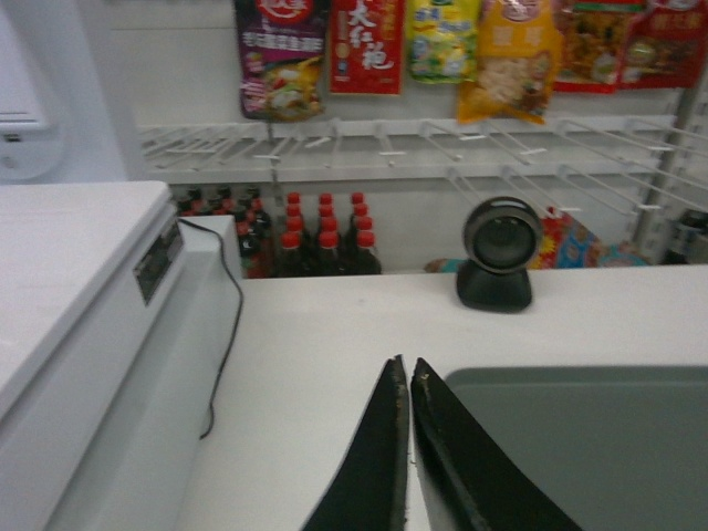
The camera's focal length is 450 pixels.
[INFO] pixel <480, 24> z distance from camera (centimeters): 82.5
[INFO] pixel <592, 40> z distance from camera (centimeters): 85.8
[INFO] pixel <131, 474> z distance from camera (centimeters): 24.9
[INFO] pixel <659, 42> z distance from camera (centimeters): 86.0
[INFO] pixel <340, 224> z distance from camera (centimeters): 95.9
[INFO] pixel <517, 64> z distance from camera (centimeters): 85.5
